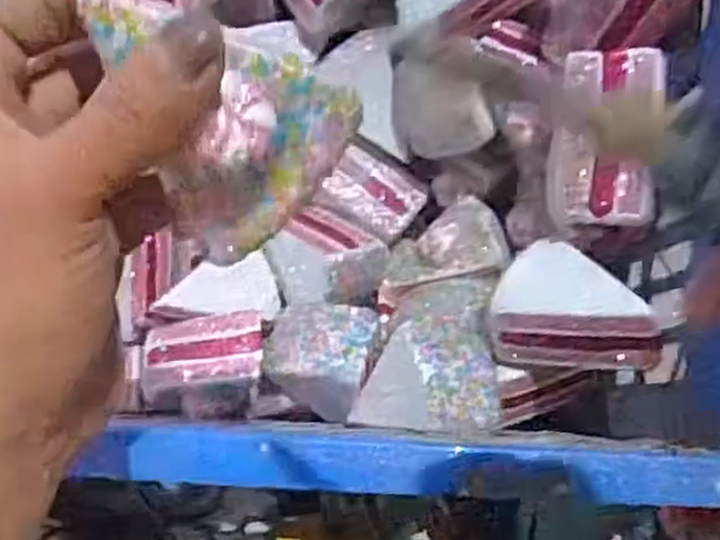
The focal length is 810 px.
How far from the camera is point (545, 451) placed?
36.6cm

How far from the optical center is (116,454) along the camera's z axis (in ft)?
1.173

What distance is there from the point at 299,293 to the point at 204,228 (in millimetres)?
305

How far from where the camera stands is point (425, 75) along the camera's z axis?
1.782 ft

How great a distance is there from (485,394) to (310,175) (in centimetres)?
25.3

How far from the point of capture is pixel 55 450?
0.223m

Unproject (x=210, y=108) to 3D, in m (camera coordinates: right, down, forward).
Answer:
(-0.041, -0.042, 0.219)

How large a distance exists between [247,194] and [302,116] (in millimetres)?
28

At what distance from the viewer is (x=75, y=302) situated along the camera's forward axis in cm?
20.5

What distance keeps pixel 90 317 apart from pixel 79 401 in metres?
0.030

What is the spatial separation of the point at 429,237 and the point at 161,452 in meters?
0.264

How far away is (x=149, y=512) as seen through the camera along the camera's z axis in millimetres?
751

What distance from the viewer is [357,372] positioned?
48.3cm

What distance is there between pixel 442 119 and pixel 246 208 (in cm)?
32.2

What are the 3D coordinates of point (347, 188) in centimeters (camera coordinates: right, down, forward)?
(-1.1, -5.3, 56.9)

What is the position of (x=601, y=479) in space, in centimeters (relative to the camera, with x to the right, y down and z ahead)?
(10.3, 9.3, 36.2)

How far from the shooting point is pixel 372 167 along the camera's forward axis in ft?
1.853

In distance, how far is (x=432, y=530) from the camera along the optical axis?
757 millimetres
